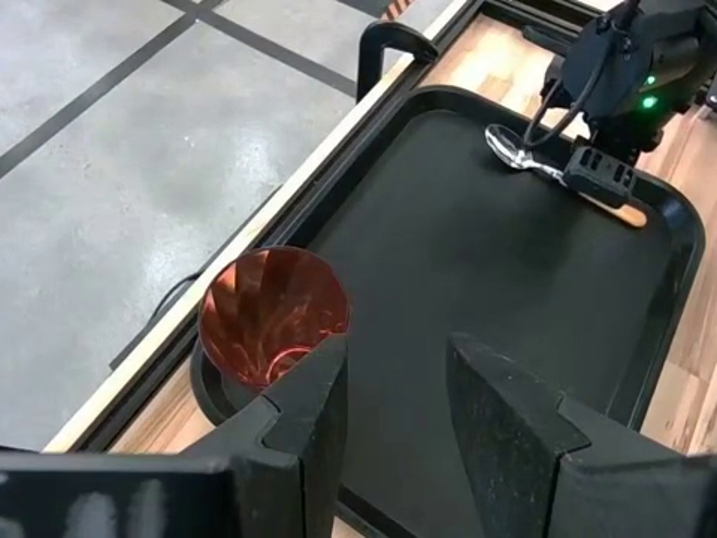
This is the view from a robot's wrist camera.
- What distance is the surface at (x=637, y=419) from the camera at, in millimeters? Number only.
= 395
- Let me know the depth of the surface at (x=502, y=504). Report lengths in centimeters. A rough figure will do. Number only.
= 8
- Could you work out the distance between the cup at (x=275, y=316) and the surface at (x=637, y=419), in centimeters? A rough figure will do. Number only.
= 31
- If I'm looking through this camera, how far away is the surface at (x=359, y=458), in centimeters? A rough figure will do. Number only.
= 39
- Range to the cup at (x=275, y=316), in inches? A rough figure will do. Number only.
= 14
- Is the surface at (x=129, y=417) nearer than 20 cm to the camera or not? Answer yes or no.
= no
